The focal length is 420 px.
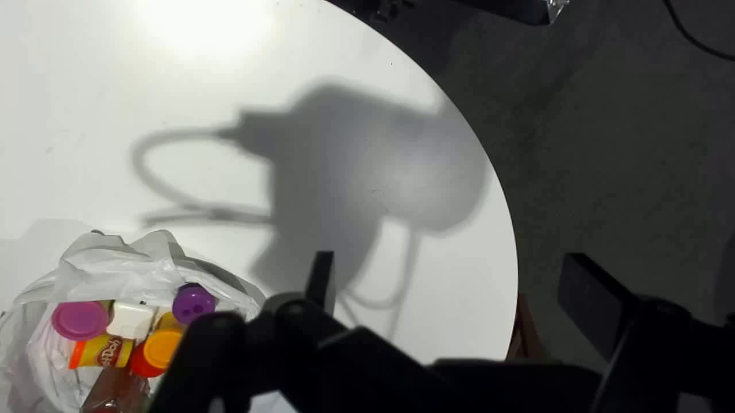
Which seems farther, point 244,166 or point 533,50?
point 533,50

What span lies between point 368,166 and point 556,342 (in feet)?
5.984

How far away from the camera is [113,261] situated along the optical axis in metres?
0.437

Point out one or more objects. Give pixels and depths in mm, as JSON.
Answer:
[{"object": "floor", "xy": [619, 154], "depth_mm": 1708}, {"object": "desk", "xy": [80, 154], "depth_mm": 445}]

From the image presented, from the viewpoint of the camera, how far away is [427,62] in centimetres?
141.0

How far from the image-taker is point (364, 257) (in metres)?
0.574

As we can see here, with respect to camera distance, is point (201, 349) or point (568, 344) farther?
point (568, 344)

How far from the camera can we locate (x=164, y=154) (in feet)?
1.528

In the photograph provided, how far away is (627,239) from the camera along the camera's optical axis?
187.0cm

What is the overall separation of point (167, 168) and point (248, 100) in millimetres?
118

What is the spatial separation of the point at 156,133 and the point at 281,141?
5.24 inches

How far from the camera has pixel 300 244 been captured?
0.543 meters

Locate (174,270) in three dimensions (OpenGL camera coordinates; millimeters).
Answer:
(-210, -67, -454)

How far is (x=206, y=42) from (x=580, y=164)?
159.7cm

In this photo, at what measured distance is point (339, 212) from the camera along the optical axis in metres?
0.543

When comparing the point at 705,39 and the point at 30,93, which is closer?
the point at 30,93

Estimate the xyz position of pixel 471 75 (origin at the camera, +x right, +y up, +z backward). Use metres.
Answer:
(0.354, 0.461, -1.458)

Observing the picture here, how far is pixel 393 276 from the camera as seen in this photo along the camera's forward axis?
596mm
